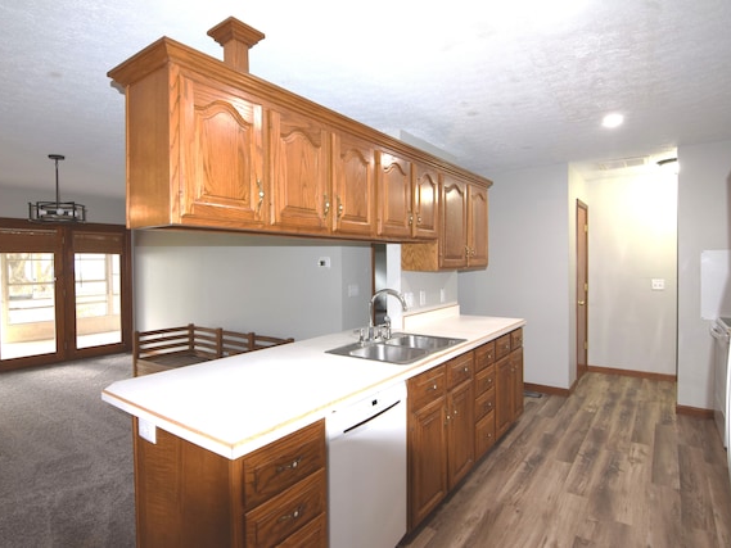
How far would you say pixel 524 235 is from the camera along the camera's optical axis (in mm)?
4656

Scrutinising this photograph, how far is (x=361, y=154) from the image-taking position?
240cm

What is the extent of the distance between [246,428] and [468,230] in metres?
2.73

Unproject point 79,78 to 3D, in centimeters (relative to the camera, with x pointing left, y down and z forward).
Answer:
(155, -106, 234)

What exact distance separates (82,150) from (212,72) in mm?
2960

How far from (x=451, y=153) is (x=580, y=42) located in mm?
2020

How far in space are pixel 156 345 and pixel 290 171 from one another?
16.2 ft

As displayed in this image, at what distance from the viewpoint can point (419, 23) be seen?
1.83 meters

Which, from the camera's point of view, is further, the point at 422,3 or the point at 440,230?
the point at 440,230

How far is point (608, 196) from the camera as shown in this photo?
5264mm

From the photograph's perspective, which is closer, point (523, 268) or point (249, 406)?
point (249, 406)

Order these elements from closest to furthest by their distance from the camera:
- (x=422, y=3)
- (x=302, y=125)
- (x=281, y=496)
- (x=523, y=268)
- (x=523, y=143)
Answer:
1. (x=281, y=496)
2. (x=422, y=3)
3. (x=302, y=125)
4. (x=523, y=143)
5. (x=523, y=268)

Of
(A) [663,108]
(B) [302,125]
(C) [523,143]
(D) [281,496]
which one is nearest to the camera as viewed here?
(D) [281,496]

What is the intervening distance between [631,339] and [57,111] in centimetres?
591

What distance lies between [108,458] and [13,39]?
2619 millimetres

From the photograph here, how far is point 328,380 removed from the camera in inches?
72.9

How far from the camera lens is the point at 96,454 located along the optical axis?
311cm

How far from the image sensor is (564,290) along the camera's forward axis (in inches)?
175

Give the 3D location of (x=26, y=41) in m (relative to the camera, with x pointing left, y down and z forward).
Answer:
(1.51, -1.03, 1.91)

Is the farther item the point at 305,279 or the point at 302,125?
the point at 305,279

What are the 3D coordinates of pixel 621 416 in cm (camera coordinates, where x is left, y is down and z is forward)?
(-223, 124, 392)

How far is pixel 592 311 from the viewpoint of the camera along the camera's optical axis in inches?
213

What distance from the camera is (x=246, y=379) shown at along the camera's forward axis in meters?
1.87
